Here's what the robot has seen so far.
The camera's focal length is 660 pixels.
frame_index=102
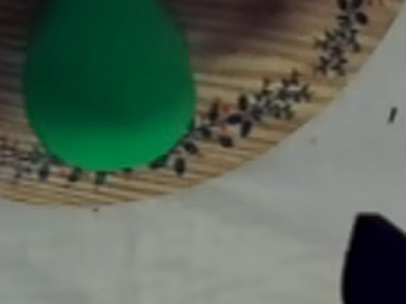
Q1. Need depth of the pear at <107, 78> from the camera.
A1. About 21.1 cm.

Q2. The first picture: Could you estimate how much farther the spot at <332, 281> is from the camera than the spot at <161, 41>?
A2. About 12.7 cm.

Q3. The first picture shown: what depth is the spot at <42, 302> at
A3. About 31.0 cm.

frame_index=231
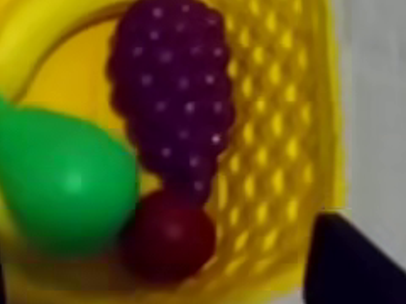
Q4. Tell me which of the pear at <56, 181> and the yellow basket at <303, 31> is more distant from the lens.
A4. The yellow basket.

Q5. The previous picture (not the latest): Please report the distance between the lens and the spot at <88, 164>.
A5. About 22.6 cm.

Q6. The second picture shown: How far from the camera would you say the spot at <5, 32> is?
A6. About 30.4 cm.

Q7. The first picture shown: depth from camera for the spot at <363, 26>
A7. About 27.3 cm.

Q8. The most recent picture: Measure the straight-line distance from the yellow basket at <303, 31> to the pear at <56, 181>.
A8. About 13.7 cm.

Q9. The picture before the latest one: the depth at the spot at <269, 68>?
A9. About 27.4 cm.

